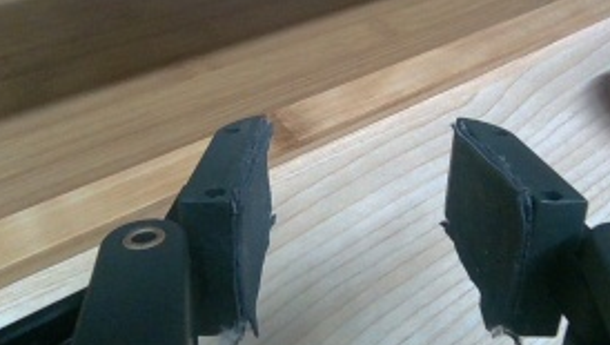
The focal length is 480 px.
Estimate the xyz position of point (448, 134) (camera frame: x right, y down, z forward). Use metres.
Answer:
(0.065, -0.017, 0.216)

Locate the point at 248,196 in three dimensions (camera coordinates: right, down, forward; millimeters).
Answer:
(-10, 4, 83)

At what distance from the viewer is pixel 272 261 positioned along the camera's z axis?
0.174 m

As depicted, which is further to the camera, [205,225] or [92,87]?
[92,87]

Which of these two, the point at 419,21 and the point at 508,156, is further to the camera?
the point at 419,21

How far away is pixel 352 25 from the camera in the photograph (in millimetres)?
263

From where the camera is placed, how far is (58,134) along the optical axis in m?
0.204

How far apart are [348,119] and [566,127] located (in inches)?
4.09

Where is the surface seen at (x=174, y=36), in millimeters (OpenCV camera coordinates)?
(-68, -71, 250)

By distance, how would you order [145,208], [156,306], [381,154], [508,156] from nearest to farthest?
[156,306]
[508,156]
[145,208]
[381,154]

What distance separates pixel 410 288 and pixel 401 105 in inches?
3.53

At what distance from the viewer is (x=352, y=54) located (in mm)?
246

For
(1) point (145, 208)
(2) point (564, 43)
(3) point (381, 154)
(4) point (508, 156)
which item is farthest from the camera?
(2) point (564, 43)

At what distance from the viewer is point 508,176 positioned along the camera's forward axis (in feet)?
0.254

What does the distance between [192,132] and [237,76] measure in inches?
1.61

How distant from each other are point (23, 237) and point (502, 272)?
0.155 m

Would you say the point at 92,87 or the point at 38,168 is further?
the point at 92,87

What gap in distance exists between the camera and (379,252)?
0.177 meters

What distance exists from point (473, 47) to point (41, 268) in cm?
21.5

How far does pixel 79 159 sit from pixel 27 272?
0.049 metres

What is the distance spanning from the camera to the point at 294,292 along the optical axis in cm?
16.7

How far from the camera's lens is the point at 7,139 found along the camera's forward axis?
201 mm

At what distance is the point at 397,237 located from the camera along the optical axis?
0.181 m
